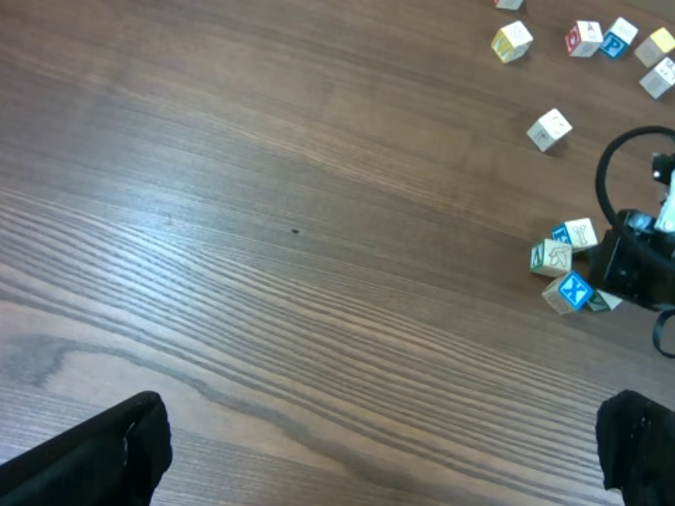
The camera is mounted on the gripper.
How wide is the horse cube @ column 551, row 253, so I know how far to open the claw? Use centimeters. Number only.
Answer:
3.9
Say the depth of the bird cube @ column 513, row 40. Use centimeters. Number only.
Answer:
52.2
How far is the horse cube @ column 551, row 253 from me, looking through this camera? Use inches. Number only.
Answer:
17.9
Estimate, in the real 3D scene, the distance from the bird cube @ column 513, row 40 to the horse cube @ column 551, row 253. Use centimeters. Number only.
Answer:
25.5
